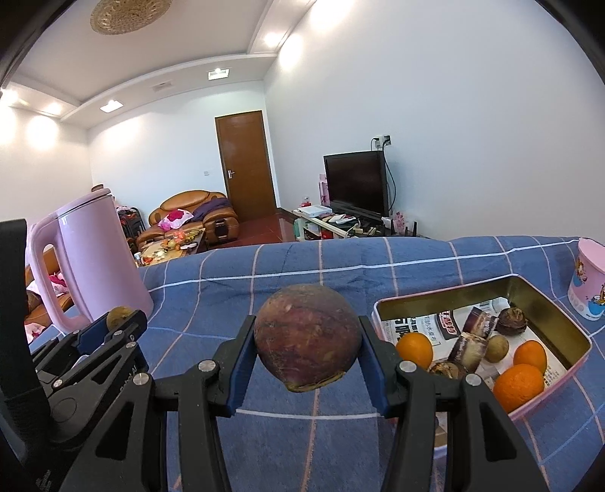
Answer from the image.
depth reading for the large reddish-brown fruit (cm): 8
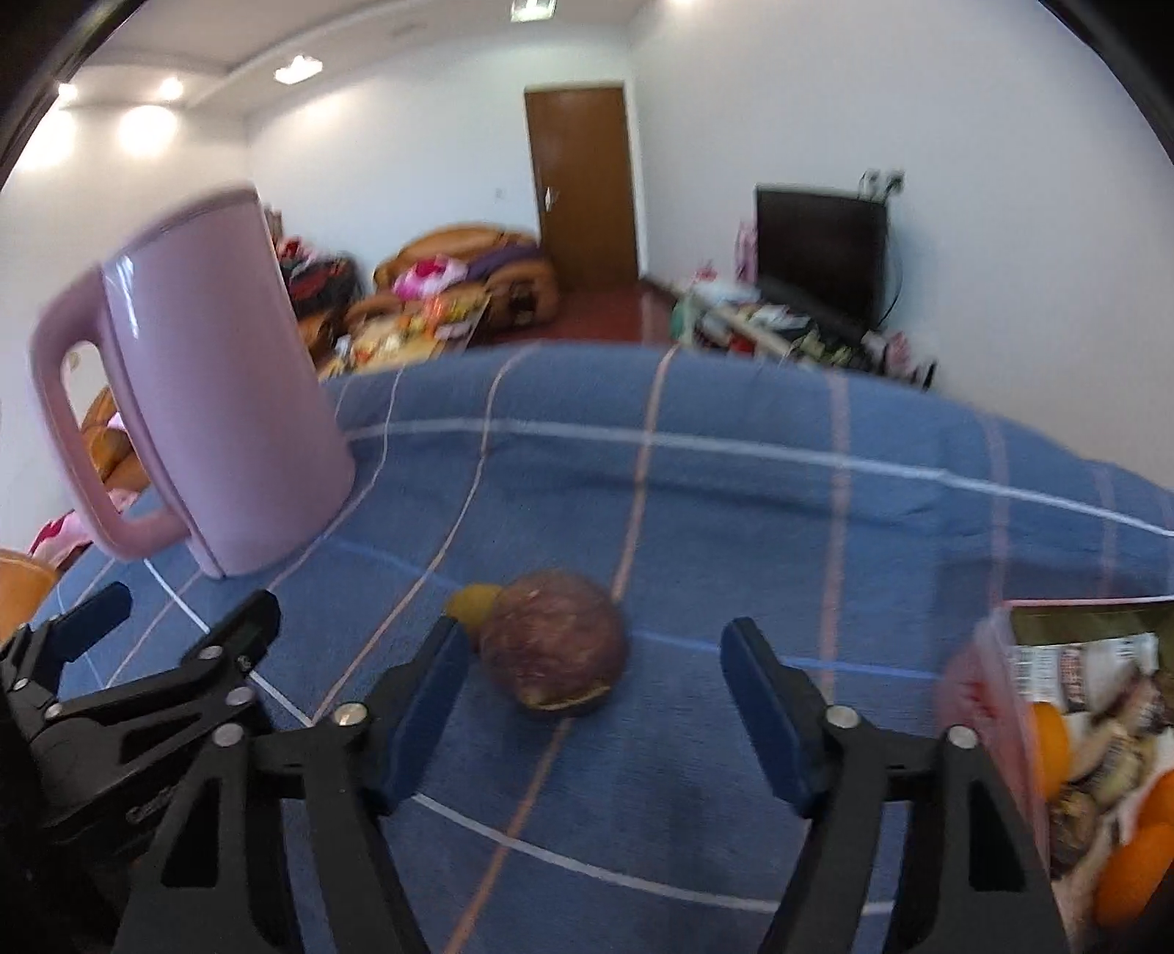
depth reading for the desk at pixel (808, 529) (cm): 18
